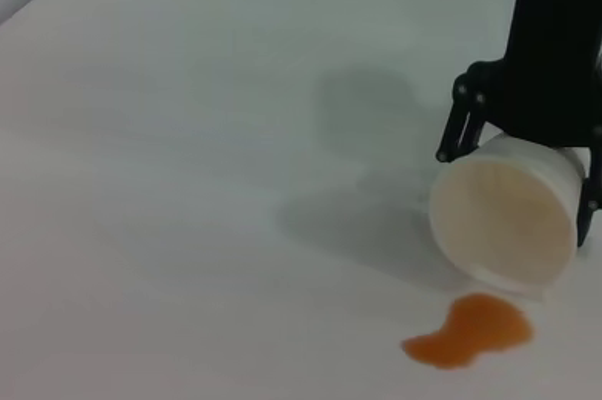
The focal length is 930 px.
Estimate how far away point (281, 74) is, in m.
0.603
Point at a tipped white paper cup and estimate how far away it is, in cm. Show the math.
Location: (509, 216)
Edge pixels: (428, 196), (577, 229)
Size in pixels = √((577 − 428)² + (229 − 196)²) = 153 px
True size ≈ 7.0 cm
Distance = focal length × true size / size in pixels = 930 × 7.0 / 153 = 42.5 cm
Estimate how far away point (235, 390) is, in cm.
38.6
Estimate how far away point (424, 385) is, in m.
0.398
